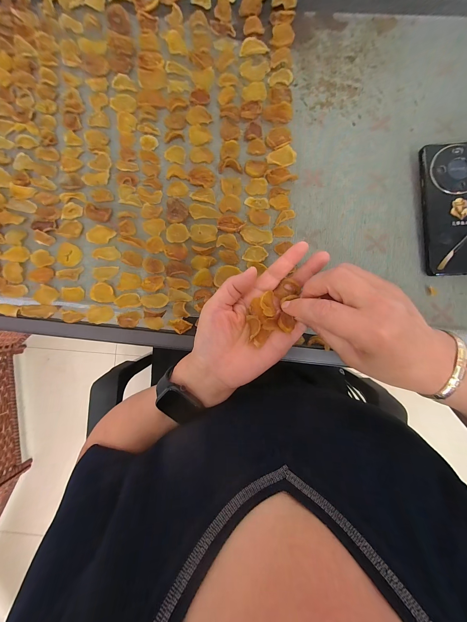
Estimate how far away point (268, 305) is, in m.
0.228
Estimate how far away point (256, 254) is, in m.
0.297
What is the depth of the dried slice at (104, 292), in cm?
30.1
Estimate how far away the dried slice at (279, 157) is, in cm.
30.3
